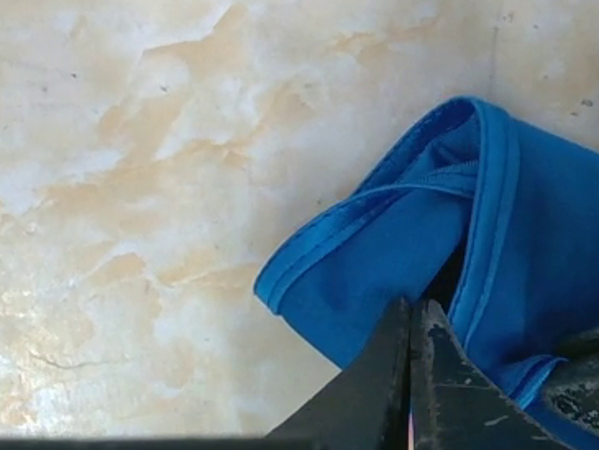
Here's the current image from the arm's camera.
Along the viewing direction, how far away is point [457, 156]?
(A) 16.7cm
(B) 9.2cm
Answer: A
